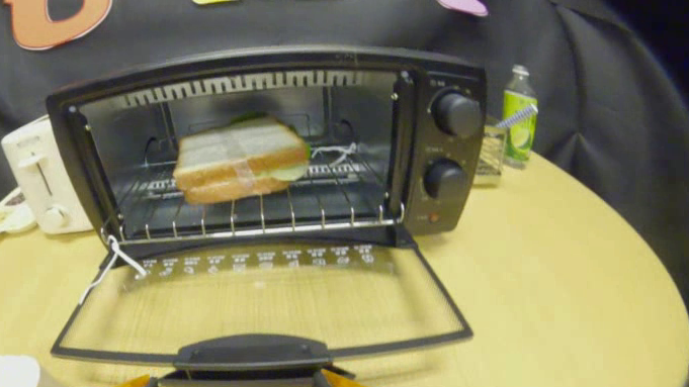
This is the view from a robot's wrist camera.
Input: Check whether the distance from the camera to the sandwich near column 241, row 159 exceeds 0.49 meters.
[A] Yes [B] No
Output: [B] No
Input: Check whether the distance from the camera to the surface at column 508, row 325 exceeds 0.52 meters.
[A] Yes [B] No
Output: [B] No
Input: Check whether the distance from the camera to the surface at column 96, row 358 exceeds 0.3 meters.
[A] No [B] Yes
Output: [A] No
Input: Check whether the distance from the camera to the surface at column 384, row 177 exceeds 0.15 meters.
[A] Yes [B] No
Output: [A] Yes
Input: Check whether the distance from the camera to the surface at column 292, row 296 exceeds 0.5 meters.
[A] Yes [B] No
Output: [B] No
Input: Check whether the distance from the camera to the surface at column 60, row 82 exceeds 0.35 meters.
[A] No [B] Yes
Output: [B] Yes
